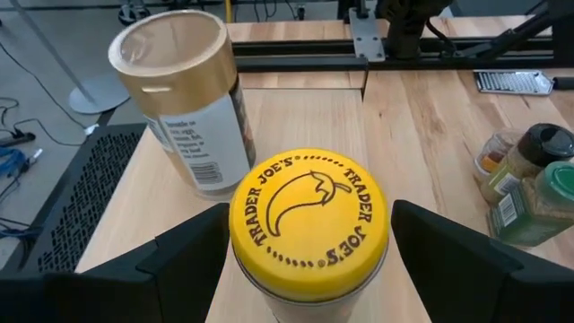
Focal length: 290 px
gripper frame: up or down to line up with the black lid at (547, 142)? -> Down.
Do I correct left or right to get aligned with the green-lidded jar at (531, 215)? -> Right.
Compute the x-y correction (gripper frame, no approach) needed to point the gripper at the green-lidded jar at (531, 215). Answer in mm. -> Right: 219 mm; down: 84 mm.
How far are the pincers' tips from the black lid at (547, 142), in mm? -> 300 mm.
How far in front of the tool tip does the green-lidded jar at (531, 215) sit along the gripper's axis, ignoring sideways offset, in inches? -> 5.7 in.
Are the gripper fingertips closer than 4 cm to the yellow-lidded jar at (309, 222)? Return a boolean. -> True
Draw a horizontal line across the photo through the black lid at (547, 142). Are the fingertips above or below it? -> Below.
